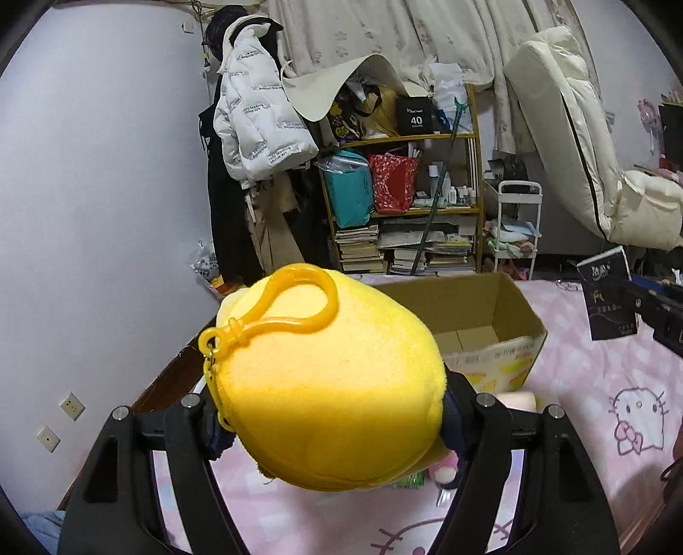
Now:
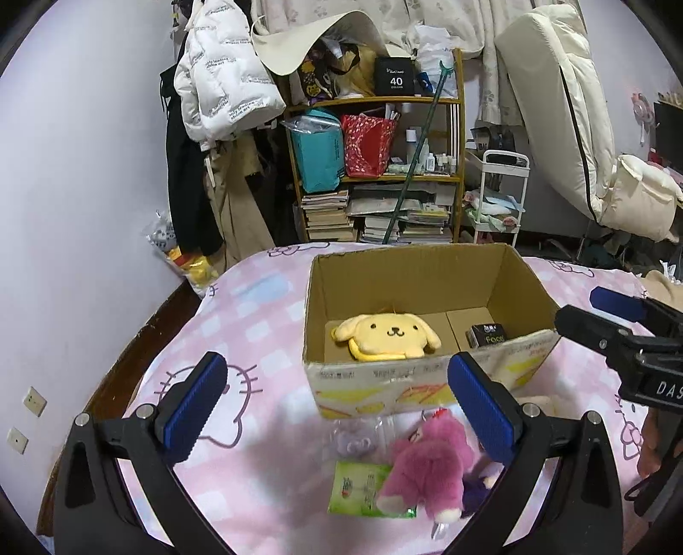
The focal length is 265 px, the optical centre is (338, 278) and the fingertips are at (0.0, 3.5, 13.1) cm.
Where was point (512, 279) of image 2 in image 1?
[507, 302]
